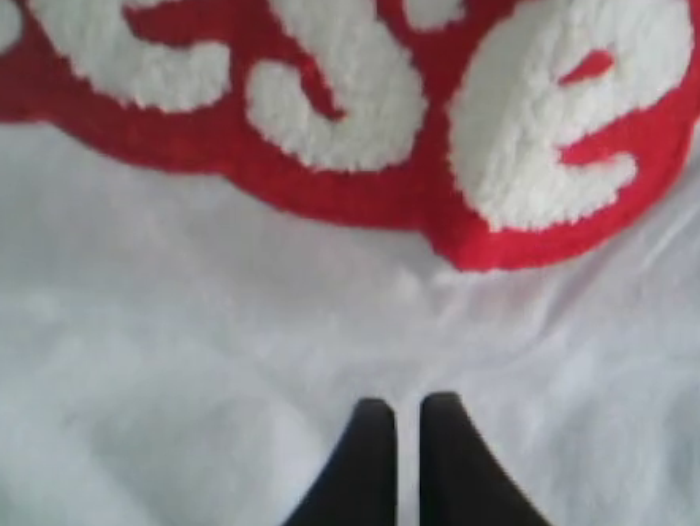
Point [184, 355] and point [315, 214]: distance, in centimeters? The distance is about 4.0 centimeters.
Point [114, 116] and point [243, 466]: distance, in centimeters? The distance is about 7.7 centimeters.
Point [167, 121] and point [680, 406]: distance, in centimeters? The distance is about 12.4 centimeters.
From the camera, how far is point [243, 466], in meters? I'd estimate 0.172 meters.
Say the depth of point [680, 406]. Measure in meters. Around 0.170 meters.
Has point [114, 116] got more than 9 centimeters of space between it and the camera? yes
